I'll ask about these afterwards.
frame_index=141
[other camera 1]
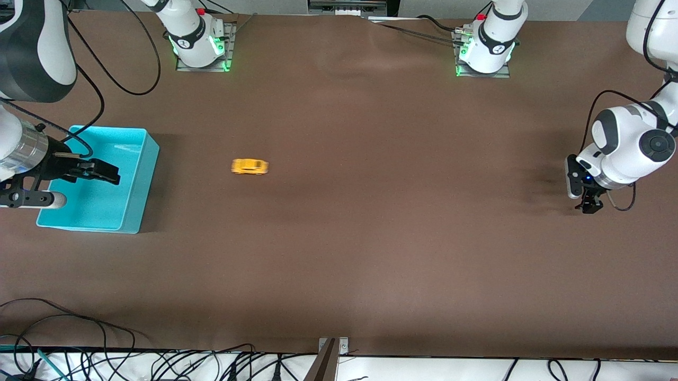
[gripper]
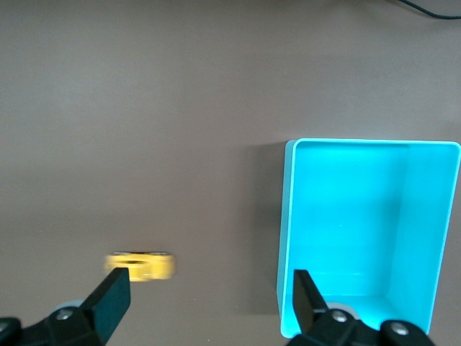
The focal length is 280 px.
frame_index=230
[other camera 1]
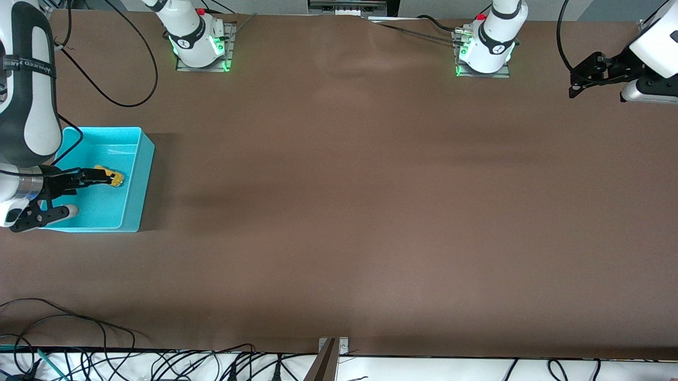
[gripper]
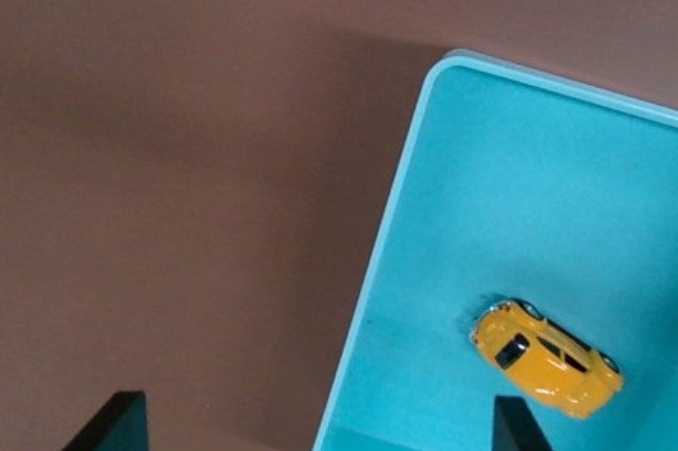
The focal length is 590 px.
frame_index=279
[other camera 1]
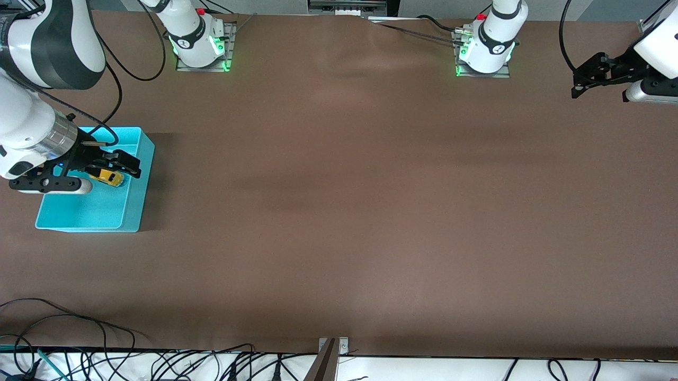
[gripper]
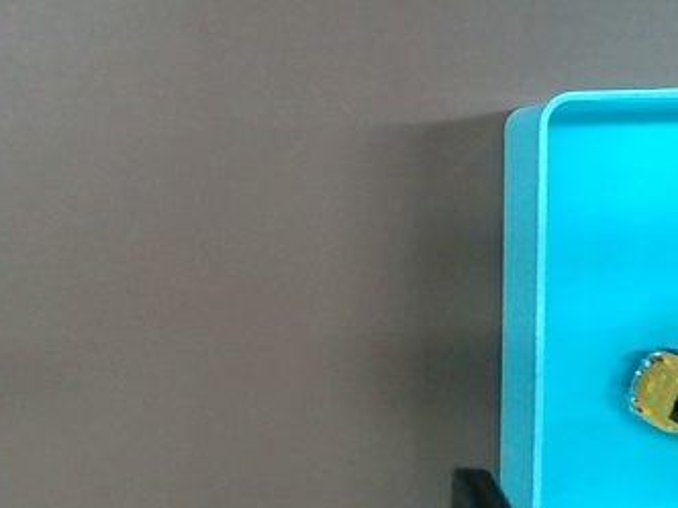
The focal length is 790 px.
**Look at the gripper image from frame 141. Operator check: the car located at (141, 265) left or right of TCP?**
left

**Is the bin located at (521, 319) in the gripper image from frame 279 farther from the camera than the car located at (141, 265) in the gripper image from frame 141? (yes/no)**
no

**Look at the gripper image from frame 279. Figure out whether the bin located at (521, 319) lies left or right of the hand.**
right

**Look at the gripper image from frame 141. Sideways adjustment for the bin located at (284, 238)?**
right: 0.099 m

